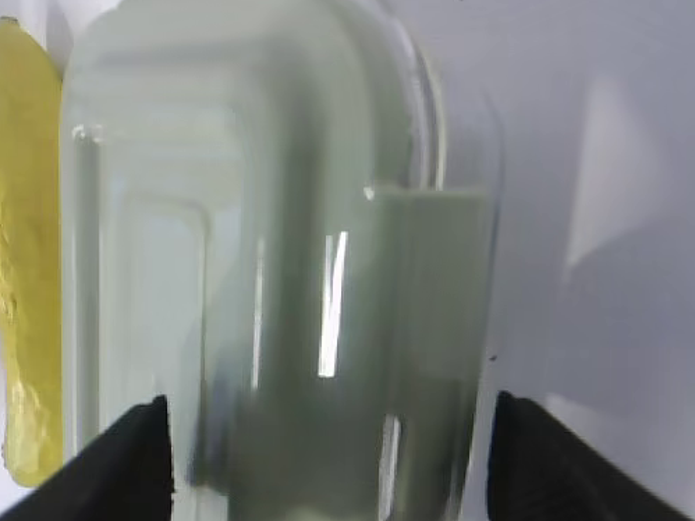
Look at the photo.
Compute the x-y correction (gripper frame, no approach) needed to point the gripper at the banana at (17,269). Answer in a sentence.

To center the banana at (17,269) on the tool axis, the gripper moves 4.3 inches to the left and 0.8 inches down.

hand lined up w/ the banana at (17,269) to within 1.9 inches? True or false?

False

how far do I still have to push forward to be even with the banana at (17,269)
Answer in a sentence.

The axial distance from the jaws to the banana at (17,269) is 5.4 inches.

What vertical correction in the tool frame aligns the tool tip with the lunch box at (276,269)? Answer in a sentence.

Looking through the wrist camera, the vertical separation between the gripper's forward line and the lunch box at (276,269) is 1.3 inches up.

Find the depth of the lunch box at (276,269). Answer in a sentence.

Along the camera's viewing axis, the lunch box at (276,269) is 4.2 inches out.

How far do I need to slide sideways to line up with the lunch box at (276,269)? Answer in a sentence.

The horizontal offset in the image from the tool tip to the lunch box at (276,269) is 0.3 inches to the left.

